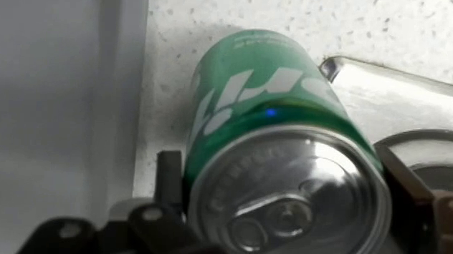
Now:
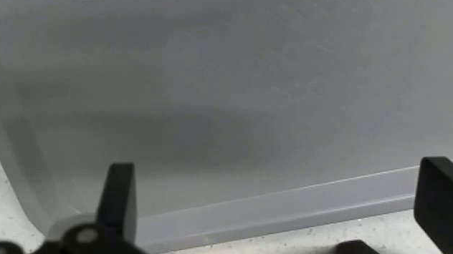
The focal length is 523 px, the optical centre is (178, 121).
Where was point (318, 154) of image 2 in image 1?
out of view
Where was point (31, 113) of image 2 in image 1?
out of view
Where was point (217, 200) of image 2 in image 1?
out of view
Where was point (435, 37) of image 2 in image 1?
out of view
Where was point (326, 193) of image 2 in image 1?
out of view
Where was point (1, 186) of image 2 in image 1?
out of view
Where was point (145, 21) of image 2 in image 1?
out of view
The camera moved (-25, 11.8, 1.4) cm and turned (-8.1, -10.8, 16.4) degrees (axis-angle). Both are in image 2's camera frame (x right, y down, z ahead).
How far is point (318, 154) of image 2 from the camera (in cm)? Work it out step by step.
Same point in image 1: out of view, so can't triangulate
Depth by eye ≈ 32.4 cm
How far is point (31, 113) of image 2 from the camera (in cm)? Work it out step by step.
Same point in image 1: out of view, so can't triangulate
Depth by eye ≈ 31.4 cm
